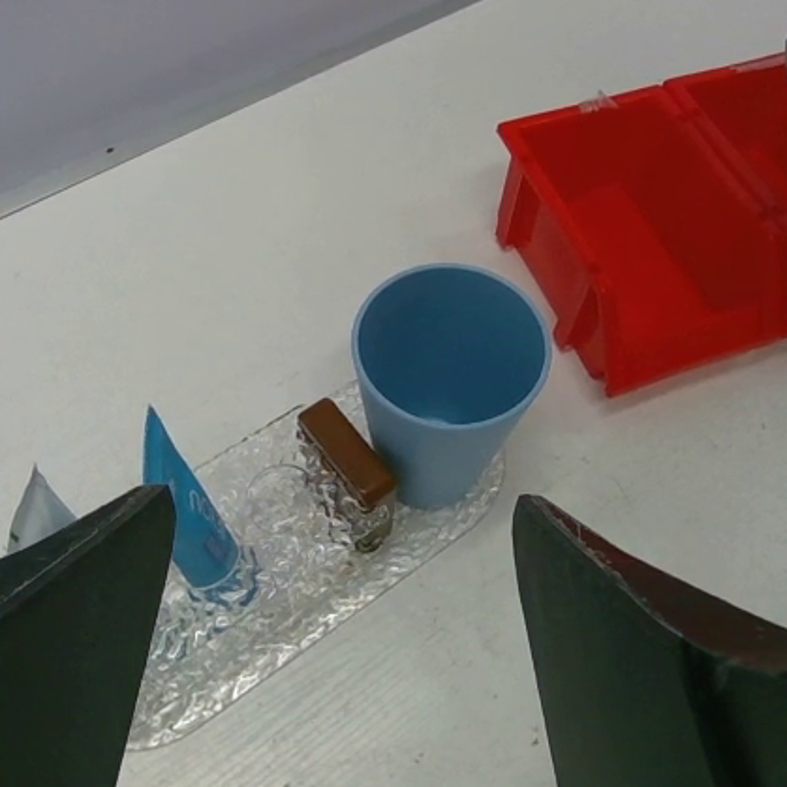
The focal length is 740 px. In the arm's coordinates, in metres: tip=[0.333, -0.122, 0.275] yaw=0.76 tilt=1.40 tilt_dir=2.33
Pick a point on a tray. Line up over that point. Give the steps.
Tray: at (295, 618)
Where the gripper would land: (356, 709)
Gap right in the picture ≈ -0.033 m
Gap up in the picture ≈ 0.045 m
Picture right, in the arm's axes = (cos(yaw), sin(yaw)) = (cos(0.76), sin(0.76)) = (0.725, 0.689)
Picture up, in the arm's axes = (-sin(yaw), cos(yaw)) = (-0.689, 0.725)
Move = gap right × picture right + gap up × picture up = -0.033 × (0.725, 0.689) + 0.045 × (-0.689, 0.725) = (-0.055, 0.010) m
New position = tip + move = (0.333, -0.122) + (-0.055, 0.010) = (0.278, -0.112) m
Length of the move = √((-0.055)² + 0.010²) = 0.056 m
Already lined up (within 0.02 m)? 0.056 ≥ 0.02, so no
